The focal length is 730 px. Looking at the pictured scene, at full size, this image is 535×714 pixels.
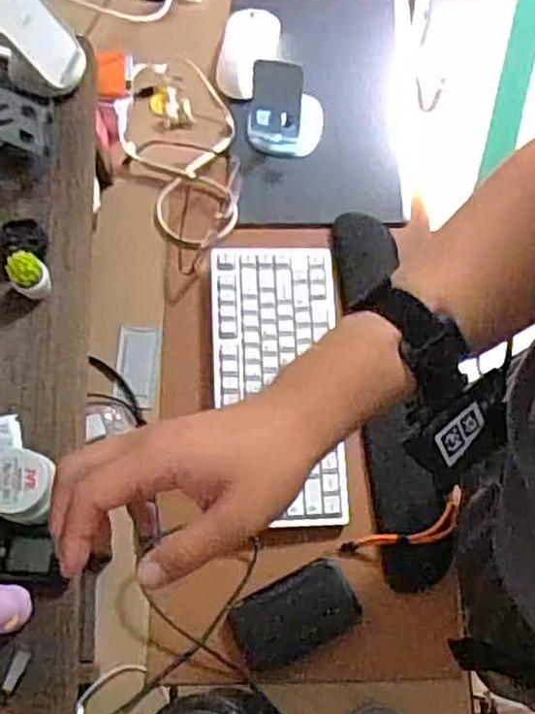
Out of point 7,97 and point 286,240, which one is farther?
point 286,240

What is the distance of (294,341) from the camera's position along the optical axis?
2.602 feet

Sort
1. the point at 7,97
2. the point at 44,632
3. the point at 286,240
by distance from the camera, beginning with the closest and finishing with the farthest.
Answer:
1. the point at 44,632
2. the point at 7,97
3. the point at 286,240

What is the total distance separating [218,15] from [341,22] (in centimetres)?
15.7

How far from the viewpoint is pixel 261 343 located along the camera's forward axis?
79.0 cm

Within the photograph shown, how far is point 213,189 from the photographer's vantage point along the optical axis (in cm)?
90.8

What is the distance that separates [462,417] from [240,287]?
0.43m

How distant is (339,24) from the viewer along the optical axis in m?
1.02

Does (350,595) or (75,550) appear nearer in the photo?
(75,550)

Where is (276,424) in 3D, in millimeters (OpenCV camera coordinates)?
(5, 35, 373)

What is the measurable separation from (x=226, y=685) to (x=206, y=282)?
16.75 inches

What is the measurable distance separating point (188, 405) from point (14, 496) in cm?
22.6

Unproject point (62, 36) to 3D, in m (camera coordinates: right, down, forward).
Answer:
(-0.207, -0.322, 0.839)

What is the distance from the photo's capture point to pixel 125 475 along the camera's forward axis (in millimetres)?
360

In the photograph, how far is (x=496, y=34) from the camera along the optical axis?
1174 mm

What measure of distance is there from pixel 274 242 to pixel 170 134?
0.643 feet

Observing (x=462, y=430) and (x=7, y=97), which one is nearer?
(x=462, y=430)

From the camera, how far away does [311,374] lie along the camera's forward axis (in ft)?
1.26

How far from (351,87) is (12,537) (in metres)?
0.76

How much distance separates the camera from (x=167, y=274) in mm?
869

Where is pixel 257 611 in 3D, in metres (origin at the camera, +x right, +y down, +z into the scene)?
(-0.011, 0.254, 0.704)

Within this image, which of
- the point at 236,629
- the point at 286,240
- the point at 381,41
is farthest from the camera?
the point at 381,41

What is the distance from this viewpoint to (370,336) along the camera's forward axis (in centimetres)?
39.7
